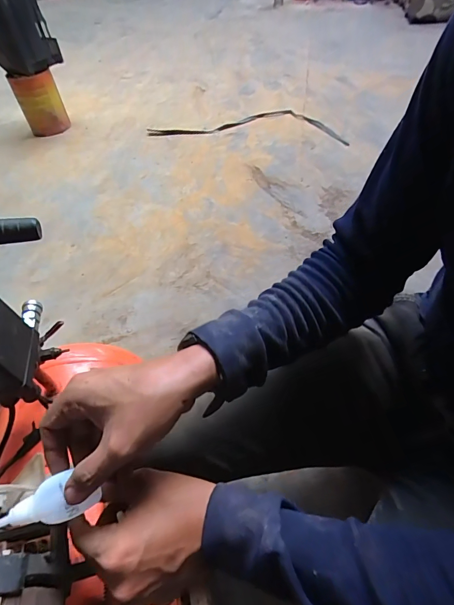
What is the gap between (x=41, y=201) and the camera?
1.29 m

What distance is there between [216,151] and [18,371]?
4.194 ft

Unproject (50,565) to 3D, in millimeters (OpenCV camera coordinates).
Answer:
(-132, 196, 266)

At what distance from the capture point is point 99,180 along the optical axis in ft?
4.47

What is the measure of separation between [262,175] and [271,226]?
30.7 cm

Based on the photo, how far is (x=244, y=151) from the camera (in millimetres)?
1461

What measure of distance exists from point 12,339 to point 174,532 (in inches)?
9.83

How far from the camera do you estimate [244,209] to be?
119.6cm

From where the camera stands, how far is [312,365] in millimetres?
467

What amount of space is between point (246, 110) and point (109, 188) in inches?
32.86

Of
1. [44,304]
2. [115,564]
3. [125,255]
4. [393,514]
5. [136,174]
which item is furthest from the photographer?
[136,174]

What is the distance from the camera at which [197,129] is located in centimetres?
160.8

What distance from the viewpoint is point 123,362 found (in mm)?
554

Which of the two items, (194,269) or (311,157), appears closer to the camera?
(194,269)

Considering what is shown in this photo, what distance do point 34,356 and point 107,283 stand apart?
62.2cm

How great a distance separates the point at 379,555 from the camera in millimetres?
238

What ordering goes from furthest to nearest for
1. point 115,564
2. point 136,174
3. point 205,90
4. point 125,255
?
point 205,90 > point 136,174 > point 125,255 > point 115,564

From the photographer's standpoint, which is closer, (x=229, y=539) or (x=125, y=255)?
(x=229, y=539)

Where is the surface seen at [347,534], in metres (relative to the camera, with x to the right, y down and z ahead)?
(0.084, 0.163, 0.252)

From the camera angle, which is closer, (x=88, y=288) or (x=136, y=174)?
(x=88, y=288)

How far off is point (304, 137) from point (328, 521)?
5.136ft

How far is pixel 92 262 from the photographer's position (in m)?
1.06

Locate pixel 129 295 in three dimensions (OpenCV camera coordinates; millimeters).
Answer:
(-269, -19, 976)
